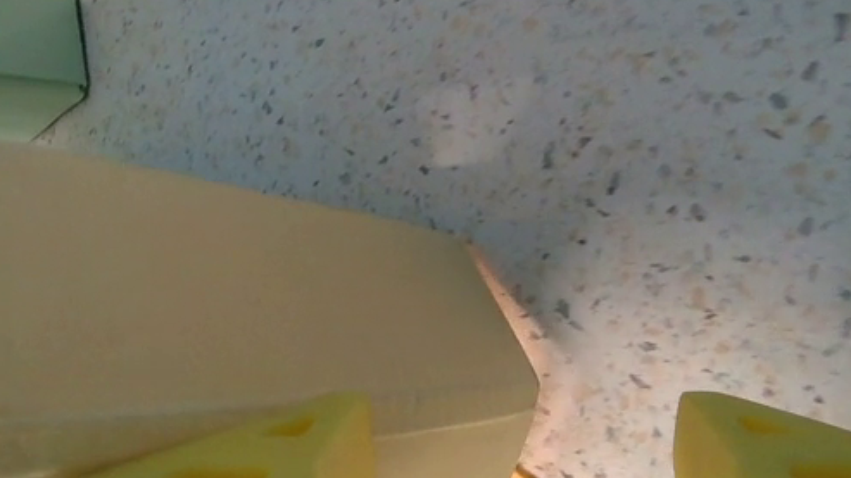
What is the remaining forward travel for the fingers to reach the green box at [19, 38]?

~17.3cm

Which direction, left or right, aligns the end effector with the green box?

left

